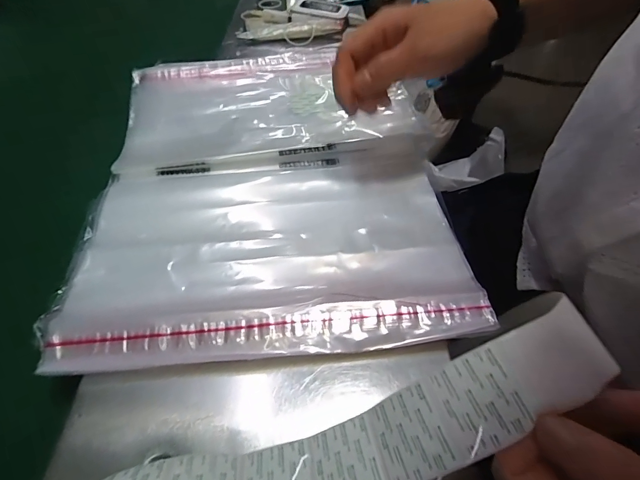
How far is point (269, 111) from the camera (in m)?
0.404
